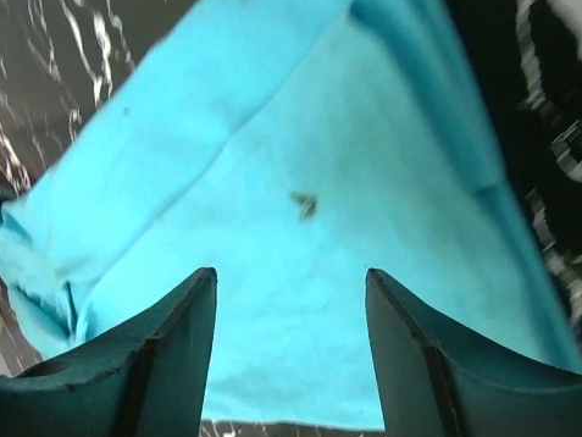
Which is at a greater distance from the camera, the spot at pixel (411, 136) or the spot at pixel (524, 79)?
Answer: spot at pixel (411, 136)
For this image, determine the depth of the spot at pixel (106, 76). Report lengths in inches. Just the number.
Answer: 10.4
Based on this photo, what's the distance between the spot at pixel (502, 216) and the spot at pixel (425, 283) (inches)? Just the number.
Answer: 1.6
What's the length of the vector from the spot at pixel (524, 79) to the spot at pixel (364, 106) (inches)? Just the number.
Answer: 1.9
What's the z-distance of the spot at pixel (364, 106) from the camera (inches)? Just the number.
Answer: 6.2
